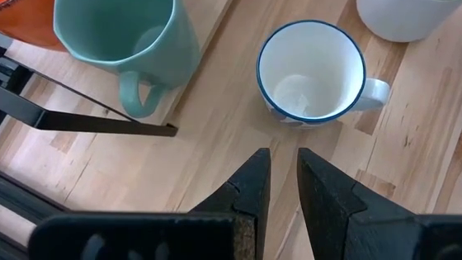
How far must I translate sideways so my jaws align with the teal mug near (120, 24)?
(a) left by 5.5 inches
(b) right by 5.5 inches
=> (a)
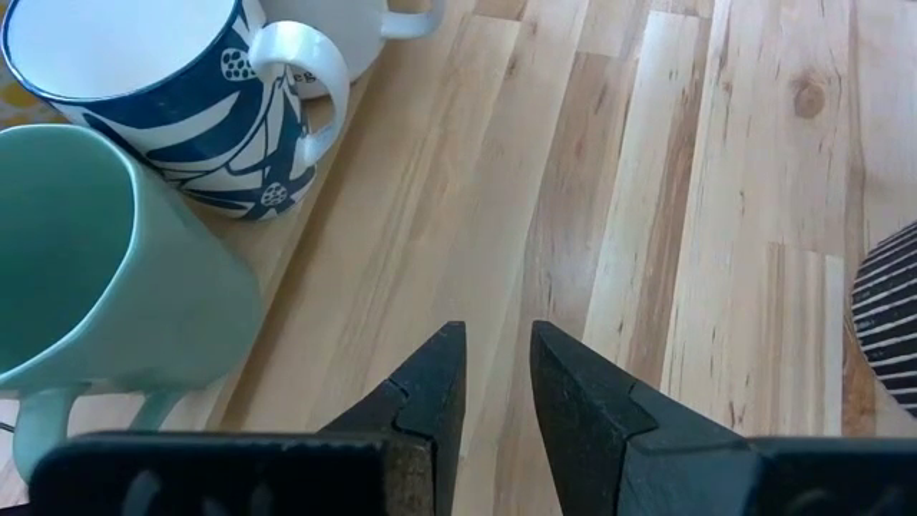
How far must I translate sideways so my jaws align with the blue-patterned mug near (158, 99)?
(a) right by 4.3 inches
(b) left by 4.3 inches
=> (b)
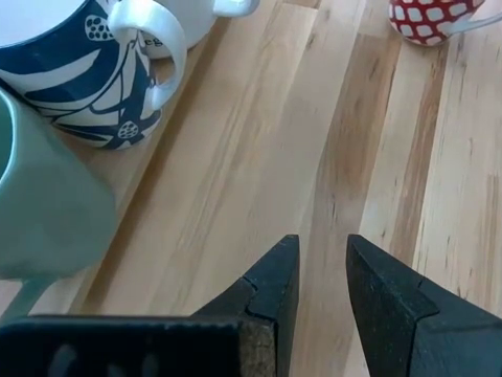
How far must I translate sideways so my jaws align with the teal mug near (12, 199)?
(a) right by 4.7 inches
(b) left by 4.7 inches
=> (b)
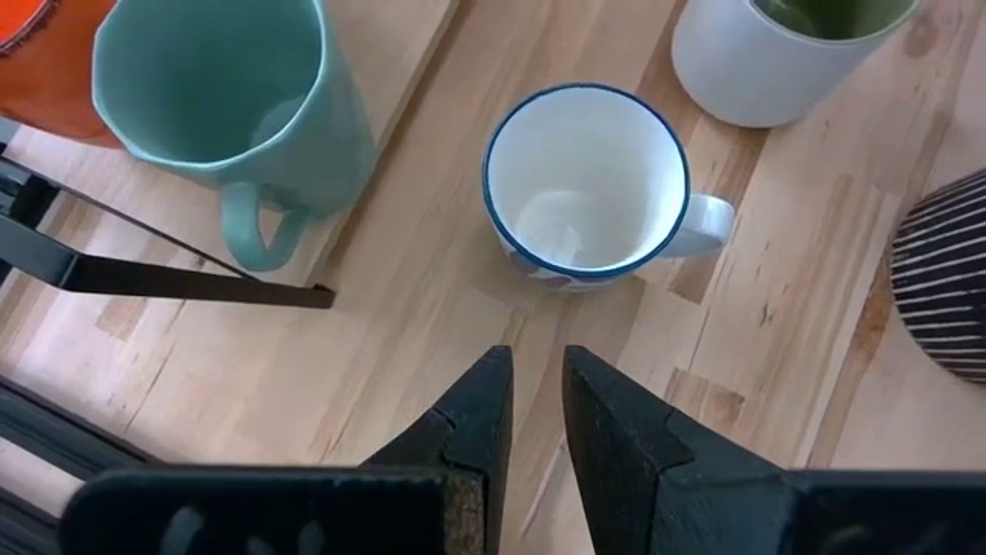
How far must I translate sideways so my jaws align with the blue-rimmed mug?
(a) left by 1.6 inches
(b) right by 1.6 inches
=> (b)
